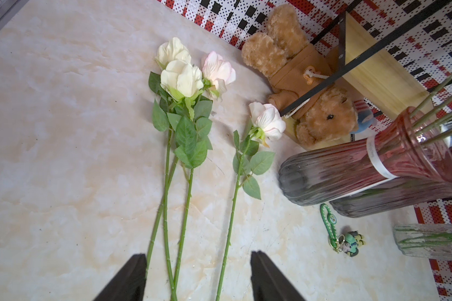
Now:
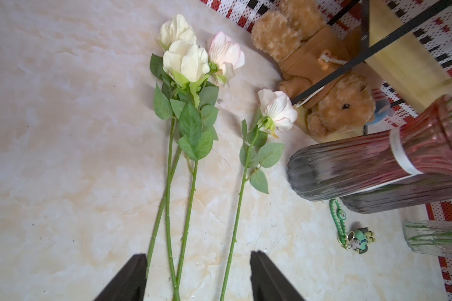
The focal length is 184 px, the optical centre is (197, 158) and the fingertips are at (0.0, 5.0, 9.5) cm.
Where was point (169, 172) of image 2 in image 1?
[166, 180]
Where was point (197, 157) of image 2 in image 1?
[193, 165]
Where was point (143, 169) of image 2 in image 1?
[142, 177]
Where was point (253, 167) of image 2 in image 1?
[245, 174]
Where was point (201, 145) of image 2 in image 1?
[196, 154]
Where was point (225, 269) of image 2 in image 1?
[220, 271]
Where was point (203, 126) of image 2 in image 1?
[197, 137]
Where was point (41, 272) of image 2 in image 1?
[47, 274]
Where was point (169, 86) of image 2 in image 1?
[167, 101]
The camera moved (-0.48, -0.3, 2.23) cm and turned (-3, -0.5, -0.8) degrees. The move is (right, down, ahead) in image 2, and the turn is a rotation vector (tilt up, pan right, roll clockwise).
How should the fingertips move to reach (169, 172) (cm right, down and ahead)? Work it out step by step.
Same point in image 1: (166, 180)
Lens distortion: small
Corrected for the turn = (166, 180) rotated by (3, 0.5, 0.8) degrees = (168, 170)
Shift in y = 170 - 172 = -2 px, too small to triangulate
Estimated depth: about 28.3 cm
Right of the camera: about -4.4 cm
Down from the camera: about 2.0 cm
Offset = (right, down, depth) - fingertips = (-4.4, 2.0, 28.3) - (0.0, 5.0, 9.5) = (-4.4, -3.0, 18.8) cm
Between the fingers? no
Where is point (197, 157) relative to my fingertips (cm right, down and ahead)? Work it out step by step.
Same point in image 1: (193, 165)
Lens distortion: small
Corrected for the turn = (193, 165) rotated by (3, 0.5, 0.8) degrees = (195, 155)
Shift in x = 195 - 197 = -2 px, too small to triangulate
Estimated depth: about 28.7 cm
Right of the camera = (x - centre x) * depth / focal length = (197 - 197) * 28.7 / 184 = 0.0 cm
Down from the camera = (y - centre y) * depth / focal length = (157 - 158) * 28.7 / 184 = -0.2 cm
Offset = (right, down, depth) - fingertips = (0.0, -0.2, 28.7) - (0.0, 5.0, 9.5) = (0.0, -5.2, 19.2) cm
Between the fingers? no
